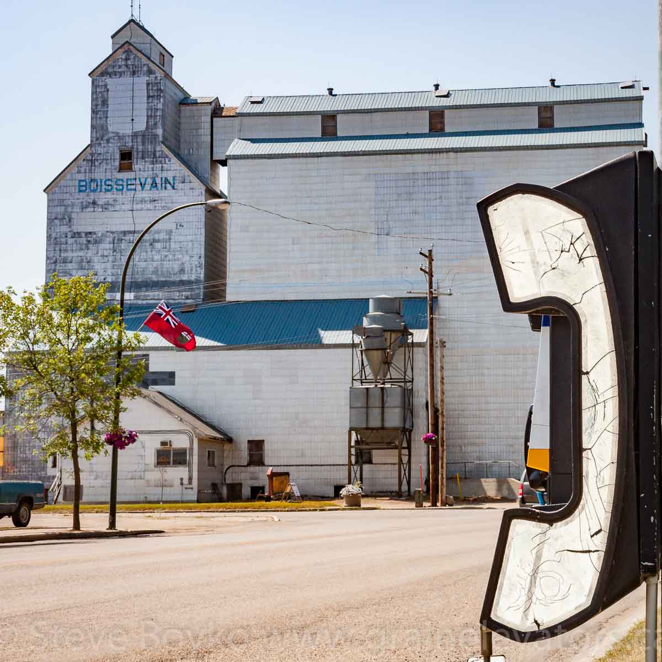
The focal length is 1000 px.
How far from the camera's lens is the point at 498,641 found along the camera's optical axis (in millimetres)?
8078

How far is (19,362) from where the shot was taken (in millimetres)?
25984

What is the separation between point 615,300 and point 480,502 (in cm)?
4302

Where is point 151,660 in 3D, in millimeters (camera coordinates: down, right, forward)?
(2235, -1216, 6789)

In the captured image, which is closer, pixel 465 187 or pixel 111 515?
pixel 111 515

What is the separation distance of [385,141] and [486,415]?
1696 centimetres

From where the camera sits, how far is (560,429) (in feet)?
12.3

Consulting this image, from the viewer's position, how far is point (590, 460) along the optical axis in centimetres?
348

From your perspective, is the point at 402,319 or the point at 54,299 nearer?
the point at 54,299

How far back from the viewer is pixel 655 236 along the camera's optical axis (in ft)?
11.2

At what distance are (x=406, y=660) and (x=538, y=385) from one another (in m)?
3.66

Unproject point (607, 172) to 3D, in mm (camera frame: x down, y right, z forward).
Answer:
(-555, 966, 3496)

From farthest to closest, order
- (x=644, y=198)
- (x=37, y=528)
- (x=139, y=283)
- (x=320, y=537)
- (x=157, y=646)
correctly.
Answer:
1. (x=139, y=283)
2. (x=37, y=528)
3. (x=320, y=537)
4. (x=157, y=646)
5. (x=644, y=198)

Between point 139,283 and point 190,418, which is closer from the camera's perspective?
point 190,418

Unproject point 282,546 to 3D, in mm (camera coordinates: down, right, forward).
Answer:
(3886, -881, 18031)

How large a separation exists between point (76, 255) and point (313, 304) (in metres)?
14.9

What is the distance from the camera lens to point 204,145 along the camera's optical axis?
61.4 meters

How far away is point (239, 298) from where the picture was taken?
56281 millimetres

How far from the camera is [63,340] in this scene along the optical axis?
26578 millimetres

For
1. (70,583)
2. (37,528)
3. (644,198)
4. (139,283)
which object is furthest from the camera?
(139,283)

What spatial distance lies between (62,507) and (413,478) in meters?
17.1

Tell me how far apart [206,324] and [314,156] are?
1170 centimetres

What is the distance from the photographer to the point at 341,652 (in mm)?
7172
